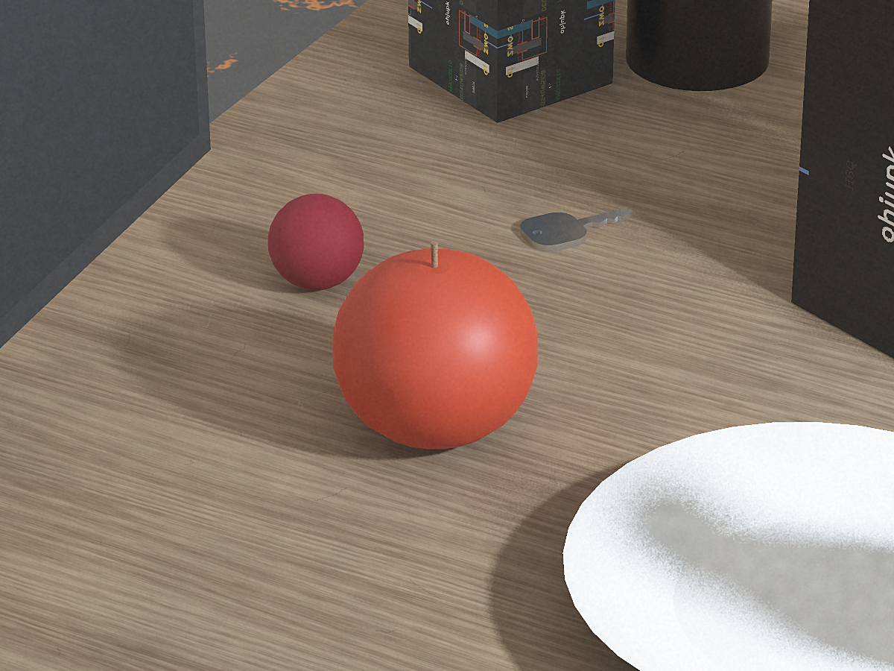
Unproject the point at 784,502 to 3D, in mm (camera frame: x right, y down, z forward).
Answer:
(125, 62, 1203)

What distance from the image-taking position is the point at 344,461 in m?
1.240

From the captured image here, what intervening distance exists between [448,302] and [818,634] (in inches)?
7.39

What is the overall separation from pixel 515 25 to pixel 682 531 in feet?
1.130

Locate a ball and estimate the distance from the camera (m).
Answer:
(315, 241), 1.323 m

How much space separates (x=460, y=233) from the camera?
138.9 cm

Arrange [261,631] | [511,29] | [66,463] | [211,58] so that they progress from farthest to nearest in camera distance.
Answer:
1. [211,58]
2. [511,29]
3. [66,463]
4. [261,631]

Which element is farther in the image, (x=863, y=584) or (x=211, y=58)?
(x=211, y=58)

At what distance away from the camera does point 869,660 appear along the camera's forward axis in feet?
3.696

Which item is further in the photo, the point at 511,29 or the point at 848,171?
the point at 511,29

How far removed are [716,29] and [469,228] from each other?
173 mm

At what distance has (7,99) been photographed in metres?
1.055

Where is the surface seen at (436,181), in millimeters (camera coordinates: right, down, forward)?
(-5, -68, 1428)

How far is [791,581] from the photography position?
116.7cm

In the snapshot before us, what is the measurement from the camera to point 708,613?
115.0 cm

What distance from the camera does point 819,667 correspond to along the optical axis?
3.686ft

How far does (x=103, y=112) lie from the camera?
1.119 metres

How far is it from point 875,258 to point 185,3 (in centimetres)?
30.5
